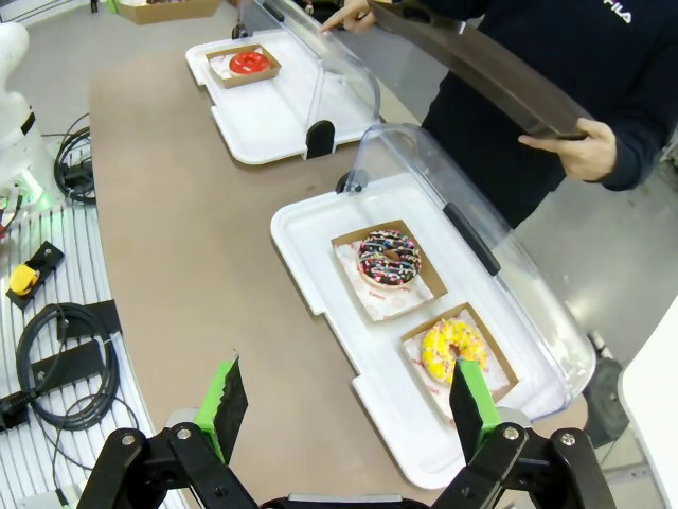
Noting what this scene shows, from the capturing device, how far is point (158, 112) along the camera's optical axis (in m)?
0.690

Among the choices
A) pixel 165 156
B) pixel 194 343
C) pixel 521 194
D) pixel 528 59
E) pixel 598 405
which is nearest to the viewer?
pixel 194 343

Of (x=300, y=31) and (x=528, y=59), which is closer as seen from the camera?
(x=528, y=59)

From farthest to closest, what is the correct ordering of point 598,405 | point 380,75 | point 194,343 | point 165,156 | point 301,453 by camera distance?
point 380,75, point 598,405, point 165,156, point 194,343, point 301,453

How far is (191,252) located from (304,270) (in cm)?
17.5

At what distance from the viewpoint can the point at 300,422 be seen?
449 millimetres

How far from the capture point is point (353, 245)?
1.905ft

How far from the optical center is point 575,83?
19.59 inches

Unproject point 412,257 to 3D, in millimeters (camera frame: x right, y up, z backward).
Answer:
(107, 8, -553)

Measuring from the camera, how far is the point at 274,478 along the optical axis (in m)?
0.407

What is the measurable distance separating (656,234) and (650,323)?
3.169 ft

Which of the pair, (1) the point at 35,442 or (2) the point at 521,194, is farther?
(2) the point at 521,194

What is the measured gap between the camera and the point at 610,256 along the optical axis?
6.769ft

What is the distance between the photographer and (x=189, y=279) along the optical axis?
522 millimetres

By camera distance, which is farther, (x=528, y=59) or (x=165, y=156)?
(x=165, y=156)

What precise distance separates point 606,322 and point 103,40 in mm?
3901

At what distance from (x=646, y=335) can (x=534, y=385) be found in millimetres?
2064

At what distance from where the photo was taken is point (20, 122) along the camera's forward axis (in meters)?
0.546

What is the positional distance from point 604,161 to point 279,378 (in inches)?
19.78

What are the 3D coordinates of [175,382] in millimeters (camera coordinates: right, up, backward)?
(-210, -153, -445)

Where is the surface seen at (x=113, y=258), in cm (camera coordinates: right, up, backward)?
(-34.2, 0.7, -51.4)

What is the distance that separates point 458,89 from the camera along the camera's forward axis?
70.1 centimetres

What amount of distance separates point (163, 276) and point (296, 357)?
0.738 feet
